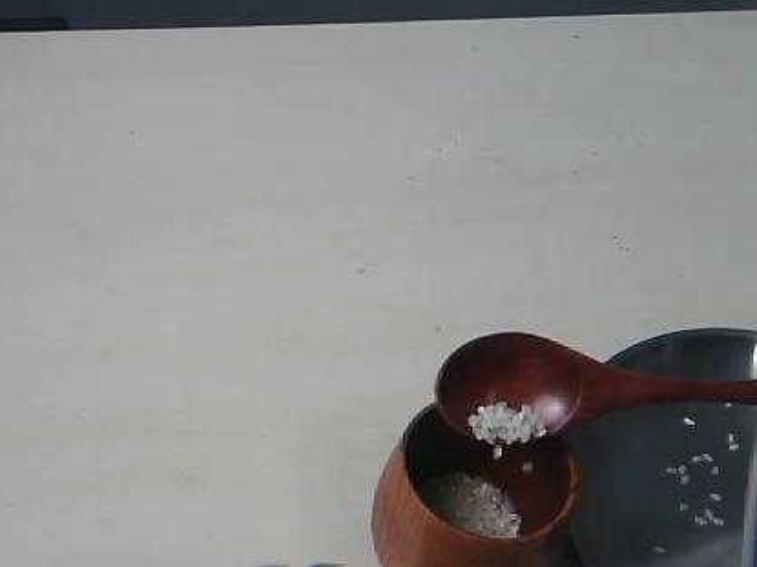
> I'd like the distance from the camera to the brown wooden cup. Measure in centimeters. Round it. Digits only.
33
> What is the true length of the little rice, not its size in pixels? Measure in centimeters. Round it. Digits only.
3
> how wide is the little rice, more than 2.9 centimeters?
No
> Which object, the little rice or the flat steel plate, has more distance to the camera?
flat steel plate
